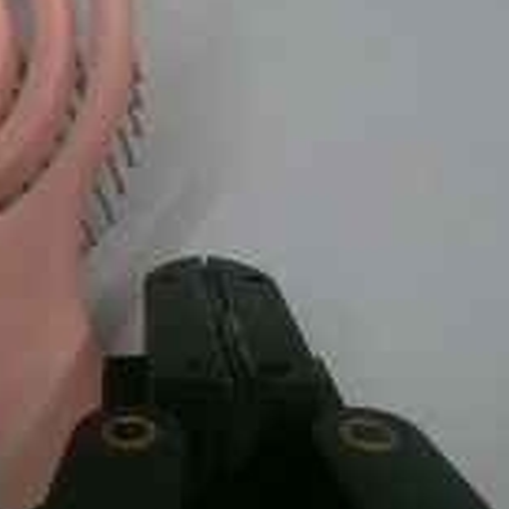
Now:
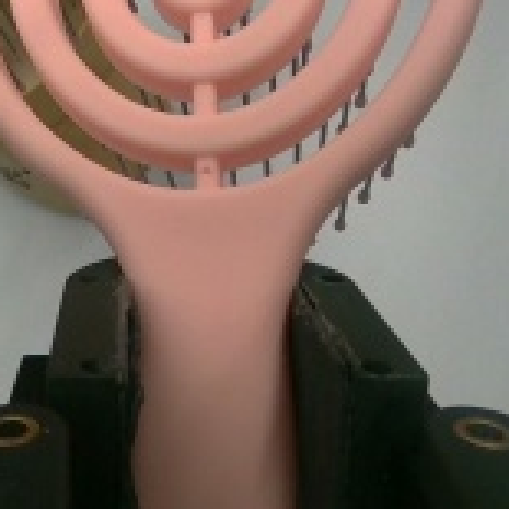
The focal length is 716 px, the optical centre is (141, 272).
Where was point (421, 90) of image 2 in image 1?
moved
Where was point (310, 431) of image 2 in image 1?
on the gripper
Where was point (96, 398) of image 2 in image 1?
on the gripper
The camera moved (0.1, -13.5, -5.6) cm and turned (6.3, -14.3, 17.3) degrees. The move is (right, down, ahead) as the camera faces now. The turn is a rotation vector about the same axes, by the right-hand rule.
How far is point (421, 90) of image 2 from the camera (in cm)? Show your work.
Same point in image 1: it moved, so can't triangulate
Estimated depth ≈ 9.5 cm
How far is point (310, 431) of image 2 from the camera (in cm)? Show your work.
Same point in image 1: it moves with the camera, so can't triangulate
Estimated depth ≈ 8.6 cm
